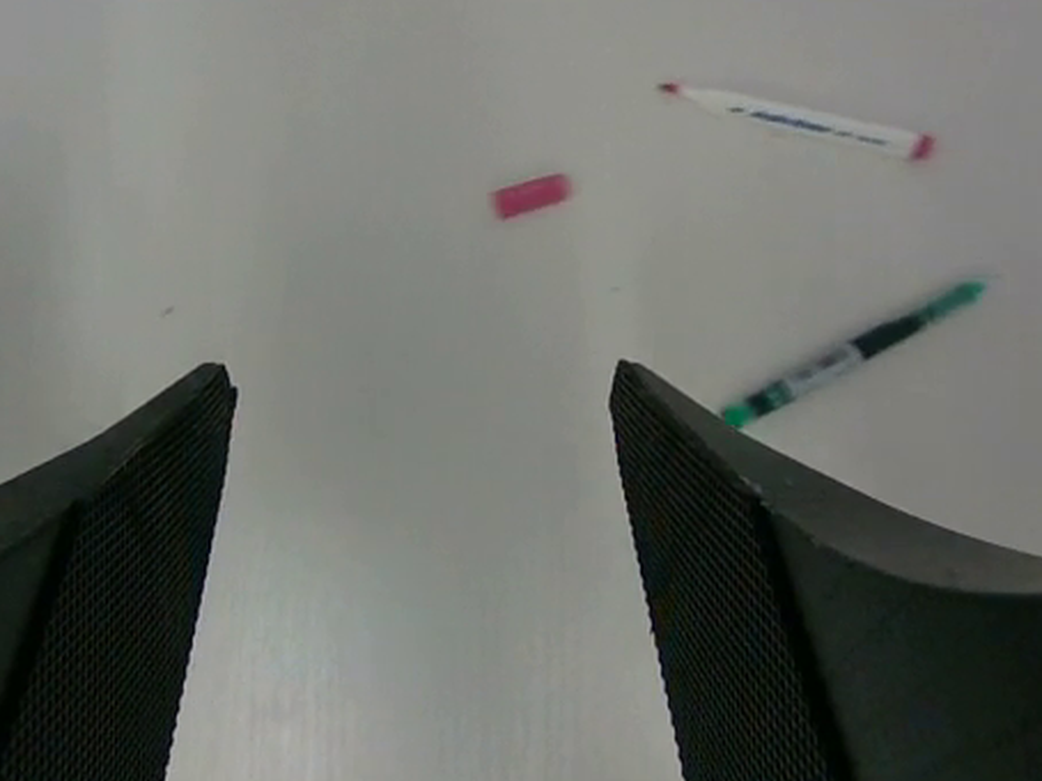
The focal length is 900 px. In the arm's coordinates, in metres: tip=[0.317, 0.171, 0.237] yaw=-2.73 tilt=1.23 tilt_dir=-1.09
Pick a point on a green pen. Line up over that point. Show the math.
Green pen: pixel (887, 334)
Spot straight below the gripper: (518, 510)
Offset right in the picture ≈ 0.149 m
Offset up in the picture ≈ 0.064 m
Picture right, in the arm's axes = (cos(yaw), sin(yaw)) = (cos(-2.73), sin(-2.73)) = (-0.916, -0.400)
Picture up, in the arm's axes = (-sin(yaw), cos(yaw)) = (0.400, -0.916)
Move = offset right × picture right + offset up × picture up = 0.149 × (-0.916, -0.400) + 0.064 × (0.400, -0.916) = (-0.111, -0.118) m
Target = tip + move = (0.317, 0.171) + (-0.111, -0.118) = (0.206, 0.053) m
Distance to move = √((-0.111)² + (-0.118)²) = 0.162 m
Lined up already (within 0.02 m)? 0.162 ≥ 0.02, so no
